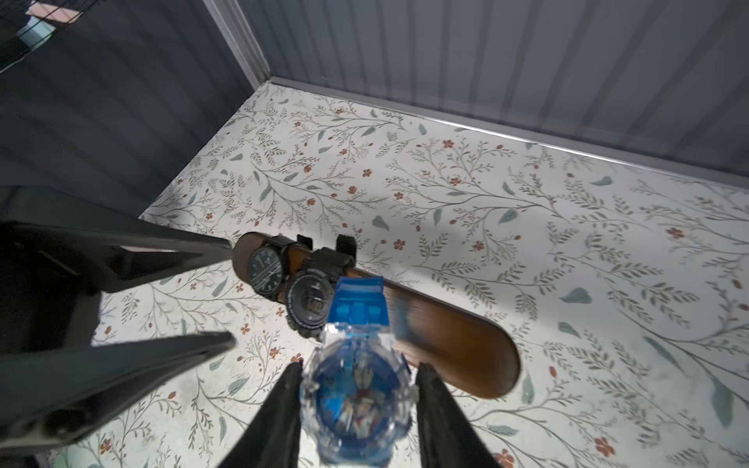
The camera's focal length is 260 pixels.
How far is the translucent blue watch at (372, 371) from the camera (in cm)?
8.0
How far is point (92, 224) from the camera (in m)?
0.115
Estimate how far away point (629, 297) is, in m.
0.298
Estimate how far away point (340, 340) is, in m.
0.085
